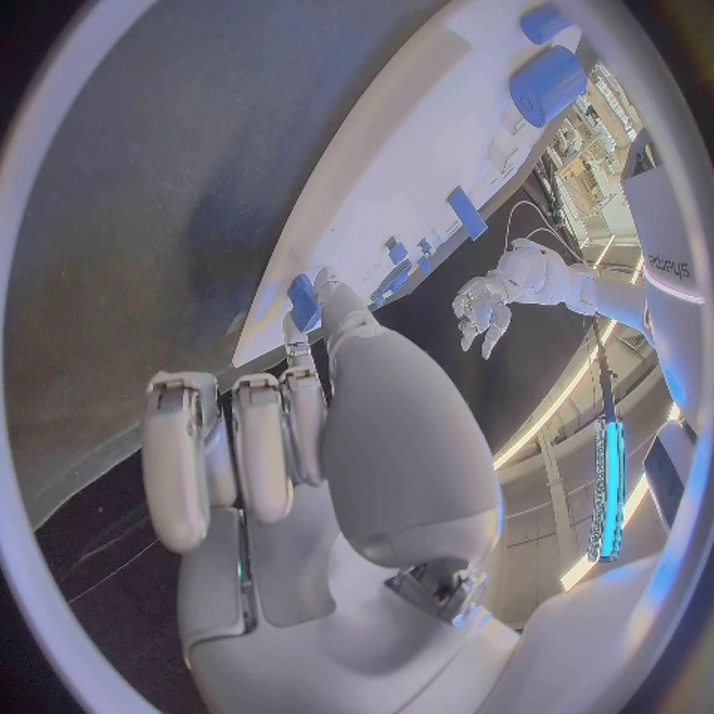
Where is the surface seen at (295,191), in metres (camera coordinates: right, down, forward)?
(-0.025, -0.059, 0.076)

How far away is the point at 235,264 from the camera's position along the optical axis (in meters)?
0.085

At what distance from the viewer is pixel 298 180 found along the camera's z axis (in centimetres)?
7.2

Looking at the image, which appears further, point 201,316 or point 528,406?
point 528,406

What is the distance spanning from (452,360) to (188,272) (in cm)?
114.5

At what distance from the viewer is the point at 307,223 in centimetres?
8.5

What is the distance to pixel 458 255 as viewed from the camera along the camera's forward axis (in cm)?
72.8

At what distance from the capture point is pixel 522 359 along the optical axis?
94.1 centimetres

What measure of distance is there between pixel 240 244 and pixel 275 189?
0.026 metres

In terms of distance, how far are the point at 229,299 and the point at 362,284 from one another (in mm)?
164

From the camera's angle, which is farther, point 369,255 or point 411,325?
point 411,325

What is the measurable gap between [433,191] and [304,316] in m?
0.112

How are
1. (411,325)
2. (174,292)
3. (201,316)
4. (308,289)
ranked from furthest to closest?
(411,325)
(308,289)
(201,316)
(174,292)

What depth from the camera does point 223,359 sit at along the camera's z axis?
149 millimetres

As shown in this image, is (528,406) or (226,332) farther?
(528,406)

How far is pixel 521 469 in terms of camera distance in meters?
1.914

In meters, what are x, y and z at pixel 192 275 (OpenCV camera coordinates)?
(-0.070, -0.029, 0.069)

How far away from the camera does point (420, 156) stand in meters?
0.074

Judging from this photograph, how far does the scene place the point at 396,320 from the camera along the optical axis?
989 millimetres

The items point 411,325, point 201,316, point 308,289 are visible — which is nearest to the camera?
point 201,316

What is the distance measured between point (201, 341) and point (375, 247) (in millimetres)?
130

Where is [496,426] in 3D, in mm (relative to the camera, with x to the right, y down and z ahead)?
(954, 365, 1083)

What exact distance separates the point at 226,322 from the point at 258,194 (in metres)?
0.076
